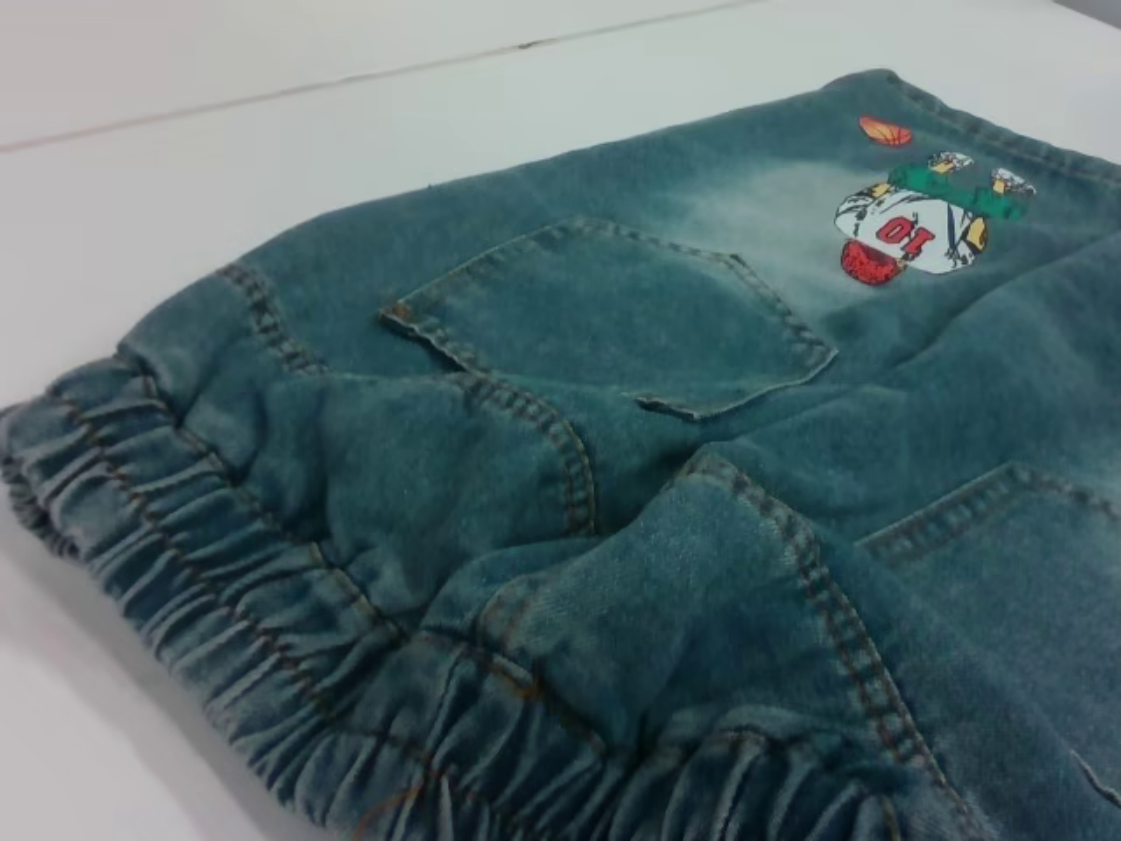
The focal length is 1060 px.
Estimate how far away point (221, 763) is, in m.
0.244
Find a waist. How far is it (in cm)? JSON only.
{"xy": [212, 596], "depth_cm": 25.9}
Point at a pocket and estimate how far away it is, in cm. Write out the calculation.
Location: (613, 314)
Edges: (446, 275), (828, 363)
Size in pixels = sqrt((828 - 446)^2 + (363 - 275)^2) = 392 px
True size: about 13.5 cm
Depth = focal length * true size / size in pixels = 1060 * 13.5 / 392 = 36.5 cm
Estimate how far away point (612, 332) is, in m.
0.364
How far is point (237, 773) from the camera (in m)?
0.243
